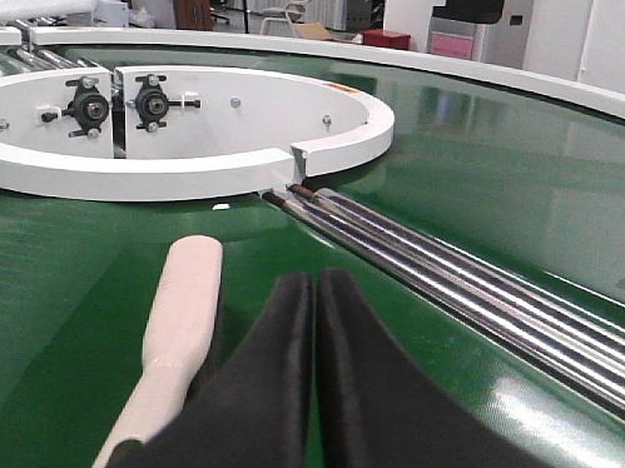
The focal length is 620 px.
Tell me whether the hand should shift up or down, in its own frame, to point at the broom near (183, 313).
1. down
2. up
1.
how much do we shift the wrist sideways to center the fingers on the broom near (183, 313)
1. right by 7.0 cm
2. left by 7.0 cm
2.
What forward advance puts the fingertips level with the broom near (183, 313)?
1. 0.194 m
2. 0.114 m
1.
